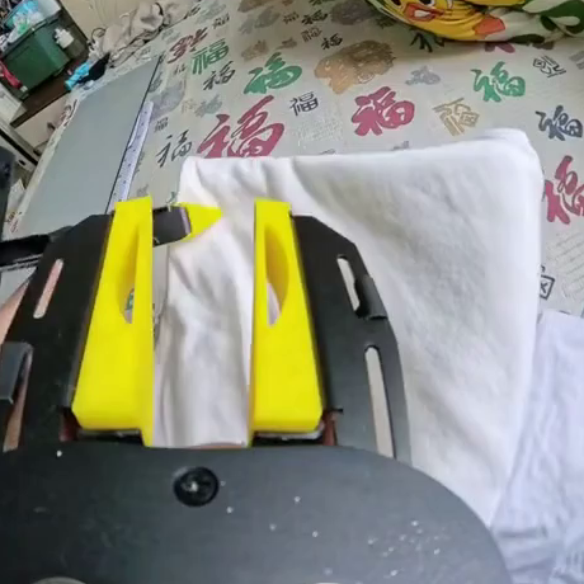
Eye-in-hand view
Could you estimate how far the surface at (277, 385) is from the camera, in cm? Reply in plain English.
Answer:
The surface at (277, 385) sits 7.2cm from the camera.
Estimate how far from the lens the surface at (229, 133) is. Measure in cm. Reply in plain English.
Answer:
The image puts the surface at (229, 133) at a depth of 72.1cm.
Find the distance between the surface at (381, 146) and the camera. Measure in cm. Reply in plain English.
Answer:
Measured from the camera, the surface at (381, 146) is 55.8cm away.
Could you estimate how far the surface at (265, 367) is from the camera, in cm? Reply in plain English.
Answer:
The camera depth at the surface at (265, 367) is 7.4cm.
